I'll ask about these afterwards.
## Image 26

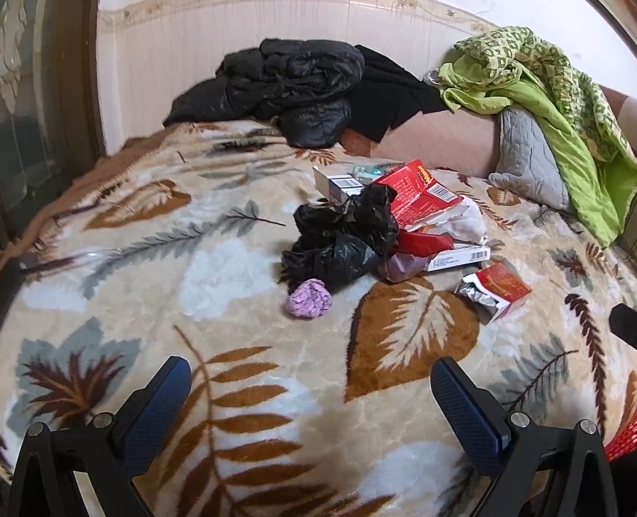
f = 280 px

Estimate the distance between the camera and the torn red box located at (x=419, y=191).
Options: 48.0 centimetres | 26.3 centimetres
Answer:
26.3 centimetres
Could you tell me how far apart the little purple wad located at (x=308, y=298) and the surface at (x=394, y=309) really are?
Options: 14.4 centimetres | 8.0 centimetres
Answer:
8.0 centimetres
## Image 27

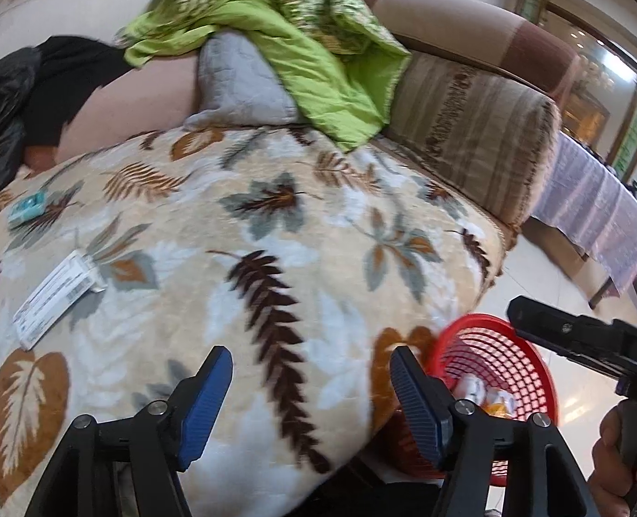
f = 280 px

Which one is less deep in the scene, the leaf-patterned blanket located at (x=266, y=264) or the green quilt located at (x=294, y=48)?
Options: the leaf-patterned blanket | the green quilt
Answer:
the leaf-patterned blanket
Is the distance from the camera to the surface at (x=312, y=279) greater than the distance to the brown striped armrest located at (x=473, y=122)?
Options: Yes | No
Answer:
No
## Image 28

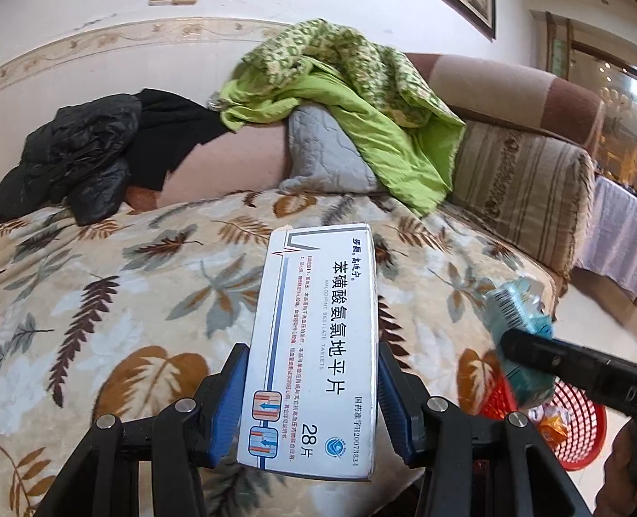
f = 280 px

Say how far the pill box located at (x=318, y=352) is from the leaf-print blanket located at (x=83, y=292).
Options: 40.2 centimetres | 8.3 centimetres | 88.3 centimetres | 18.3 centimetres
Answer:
40.2 centimetres
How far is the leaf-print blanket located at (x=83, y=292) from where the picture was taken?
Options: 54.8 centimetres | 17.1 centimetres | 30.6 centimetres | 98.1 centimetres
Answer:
30.6 centimetres
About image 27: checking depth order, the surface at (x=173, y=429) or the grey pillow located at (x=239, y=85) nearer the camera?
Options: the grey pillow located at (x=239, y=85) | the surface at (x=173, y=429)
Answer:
the surface at (x=173, y=429)
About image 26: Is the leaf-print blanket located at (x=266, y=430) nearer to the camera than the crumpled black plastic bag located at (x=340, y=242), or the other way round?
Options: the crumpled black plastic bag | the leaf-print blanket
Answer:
the leaf-print blanket
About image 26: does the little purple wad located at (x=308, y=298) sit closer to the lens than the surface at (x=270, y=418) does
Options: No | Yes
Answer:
No
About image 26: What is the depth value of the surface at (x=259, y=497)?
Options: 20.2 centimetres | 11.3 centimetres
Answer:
11.3 centimetres
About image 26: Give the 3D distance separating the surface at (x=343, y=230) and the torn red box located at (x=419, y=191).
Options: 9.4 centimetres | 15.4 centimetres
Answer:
9.4 centimetres
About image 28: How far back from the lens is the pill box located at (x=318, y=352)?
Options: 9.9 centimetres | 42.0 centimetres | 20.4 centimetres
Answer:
9.9 centimetres
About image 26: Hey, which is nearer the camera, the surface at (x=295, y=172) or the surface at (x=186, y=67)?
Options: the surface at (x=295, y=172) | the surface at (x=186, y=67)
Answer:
the surface at (x=295, y=172)
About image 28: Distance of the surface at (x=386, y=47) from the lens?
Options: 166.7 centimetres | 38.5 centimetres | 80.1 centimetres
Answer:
80.1 centimetres
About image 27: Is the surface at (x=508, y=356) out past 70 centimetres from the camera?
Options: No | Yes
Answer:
No
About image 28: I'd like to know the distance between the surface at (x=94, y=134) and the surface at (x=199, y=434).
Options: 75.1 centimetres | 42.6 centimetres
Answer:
75.1 centimetres
